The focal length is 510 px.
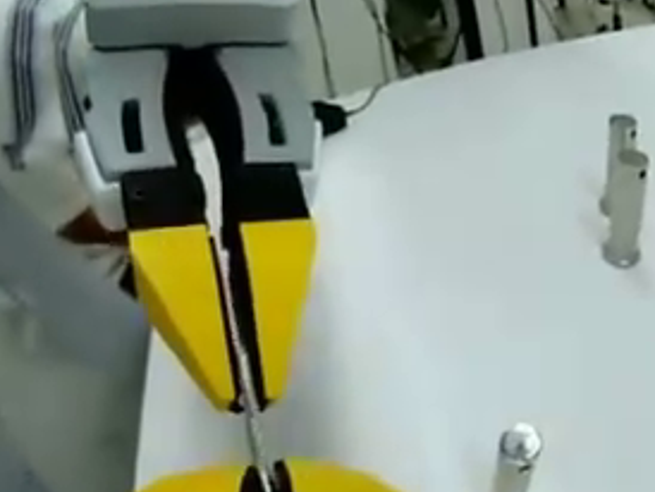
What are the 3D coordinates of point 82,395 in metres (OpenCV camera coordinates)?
(-0.137, 0.087, 0.257)

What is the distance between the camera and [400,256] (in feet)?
1.039

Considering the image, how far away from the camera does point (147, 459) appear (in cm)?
22.9

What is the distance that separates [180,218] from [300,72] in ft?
0.258

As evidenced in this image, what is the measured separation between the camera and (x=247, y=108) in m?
0.158

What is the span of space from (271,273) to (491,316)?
17.1cm

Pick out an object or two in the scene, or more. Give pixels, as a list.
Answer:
- thin cotter pin (249, 400)

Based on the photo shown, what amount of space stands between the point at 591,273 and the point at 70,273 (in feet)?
1.030

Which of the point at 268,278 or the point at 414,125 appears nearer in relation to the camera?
the point at 268,278

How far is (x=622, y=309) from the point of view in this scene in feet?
0.782

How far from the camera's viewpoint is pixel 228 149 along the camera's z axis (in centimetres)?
15.9

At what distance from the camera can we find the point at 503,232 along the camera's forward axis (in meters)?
0.312

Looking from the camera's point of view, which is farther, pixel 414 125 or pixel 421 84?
pixel 421 84

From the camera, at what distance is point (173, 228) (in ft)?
0.410

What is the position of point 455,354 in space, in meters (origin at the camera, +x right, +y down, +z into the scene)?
(0.065, 0.054, 0.246)

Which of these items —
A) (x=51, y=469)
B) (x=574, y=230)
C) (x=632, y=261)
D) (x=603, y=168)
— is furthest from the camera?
(x=603, y=168)

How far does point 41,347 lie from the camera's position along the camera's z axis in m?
0.249

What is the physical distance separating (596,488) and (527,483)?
61mm
